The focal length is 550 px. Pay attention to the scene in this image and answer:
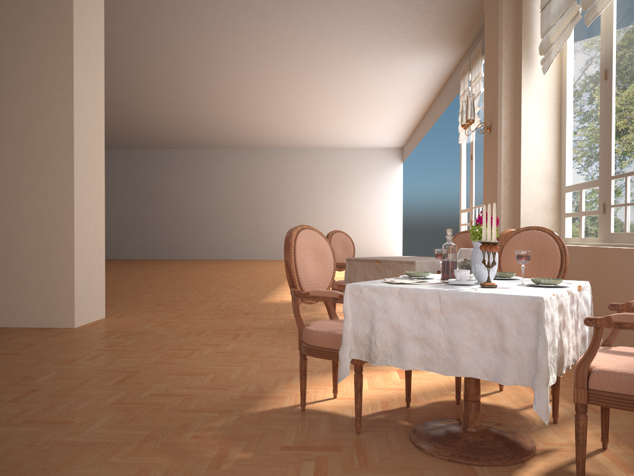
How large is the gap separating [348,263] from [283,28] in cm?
493

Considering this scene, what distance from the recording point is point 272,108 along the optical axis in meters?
13.5

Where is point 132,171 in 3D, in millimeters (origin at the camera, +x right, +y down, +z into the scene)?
(-6731, -2667, 19996)

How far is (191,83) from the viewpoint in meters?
11.4

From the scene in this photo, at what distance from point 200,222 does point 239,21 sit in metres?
12.5

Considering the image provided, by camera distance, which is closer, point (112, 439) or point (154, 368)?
point (112, 439)

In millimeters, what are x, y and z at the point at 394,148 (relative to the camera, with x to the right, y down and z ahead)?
(2738, -3415, 19499)

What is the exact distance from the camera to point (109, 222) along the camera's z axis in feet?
65.9

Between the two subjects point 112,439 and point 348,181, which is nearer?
point 112,439

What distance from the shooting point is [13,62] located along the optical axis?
5.15m

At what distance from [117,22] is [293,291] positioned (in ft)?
23.1

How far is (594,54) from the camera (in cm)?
432

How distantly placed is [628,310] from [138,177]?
19.6 m

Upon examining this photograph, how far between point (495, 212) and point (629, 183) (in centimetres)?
232

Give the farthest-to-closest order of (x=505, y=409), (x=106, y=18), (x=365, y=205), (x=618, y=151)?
(x=365, y=205)
(x=106, y=18)
(x=618, y=151)
(x=505, y=409)

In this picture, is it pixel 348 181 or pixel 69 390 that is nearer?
pixel 69 390

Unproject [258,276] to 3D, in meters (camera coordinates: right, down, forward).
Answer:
(-1.24, 0.68, 11.66)

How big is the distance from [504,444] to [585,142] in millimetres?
3120

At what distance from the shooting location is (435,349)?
2010 millimetres

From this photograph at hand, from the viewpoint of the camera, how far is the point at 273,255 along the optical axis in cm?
1979

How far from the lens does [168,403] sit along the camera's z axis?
2.85m

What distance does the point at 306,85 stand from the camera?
11.4 metres

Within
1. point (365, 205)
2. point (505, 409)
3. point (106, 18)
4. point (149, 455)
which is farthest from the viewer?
point (365, 205)
